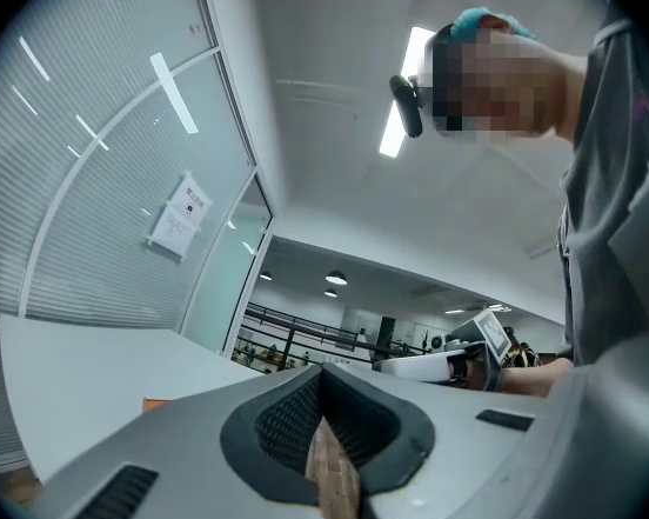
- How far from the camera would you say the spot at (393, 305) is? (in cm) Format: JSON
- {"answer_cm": 498}
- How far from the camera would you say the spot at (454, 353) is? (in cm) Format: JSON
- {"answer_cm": 16}
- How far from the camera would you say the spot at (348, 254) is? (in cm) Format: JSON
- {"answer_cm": 252}
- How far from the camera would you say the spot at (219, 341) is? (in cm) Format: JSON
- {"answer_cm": 183}
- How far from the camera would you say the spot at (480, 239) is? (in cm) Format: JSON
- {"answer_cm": 271}
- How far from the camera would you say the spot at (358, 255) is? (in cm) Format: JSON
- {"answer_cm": 251}
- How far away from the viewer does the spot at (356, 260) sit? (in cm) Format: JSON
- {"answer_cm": 259}
